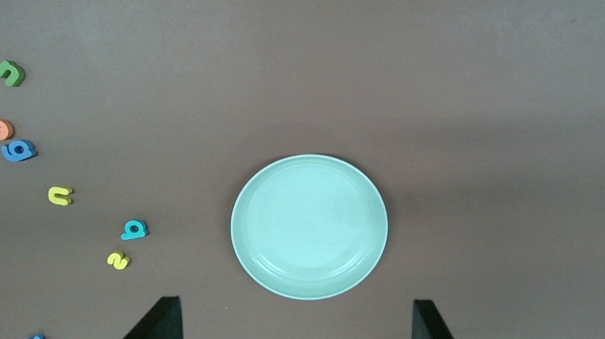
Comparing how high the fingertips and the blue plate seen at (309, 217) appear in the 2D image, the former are lower.
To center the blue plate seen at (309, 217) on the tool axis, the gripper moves 8 mm to the left and 48 mm down.
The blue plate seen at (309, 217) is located 349 mm from the end effector's fingertips.
